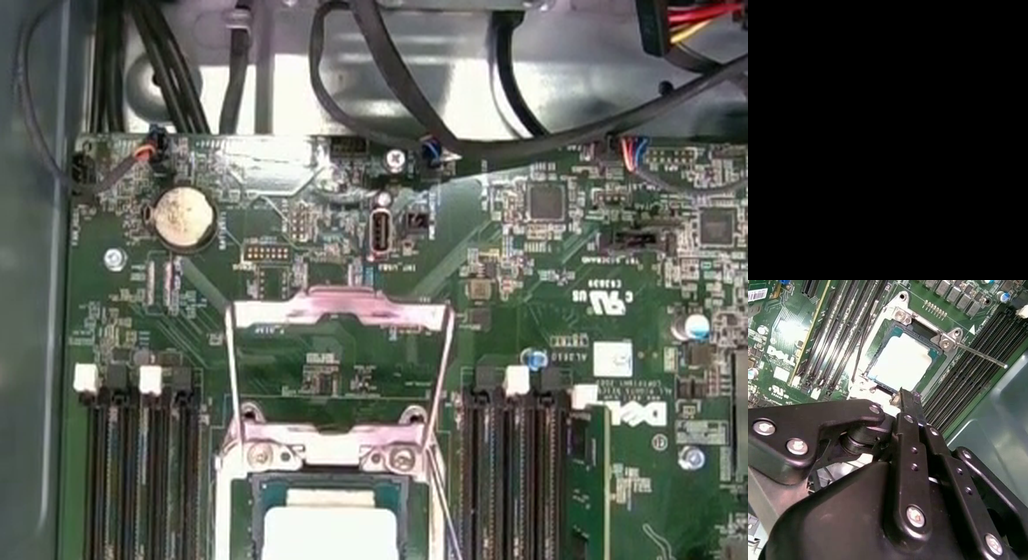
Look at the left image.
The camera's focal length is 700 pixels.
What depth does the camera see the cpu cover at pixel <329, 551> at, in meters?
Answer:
0.216 m
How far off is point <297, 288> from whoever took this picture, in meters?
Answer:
0.233 m
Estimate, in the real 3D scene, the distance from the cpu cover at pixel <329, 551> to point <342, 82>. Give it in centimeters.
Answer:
16.4 cm
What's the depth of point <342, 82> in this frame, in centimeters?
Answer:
25.8 cm
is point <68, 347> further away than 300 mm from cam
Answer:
No
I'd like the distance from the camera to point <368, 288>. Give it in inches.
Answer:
9.3 in
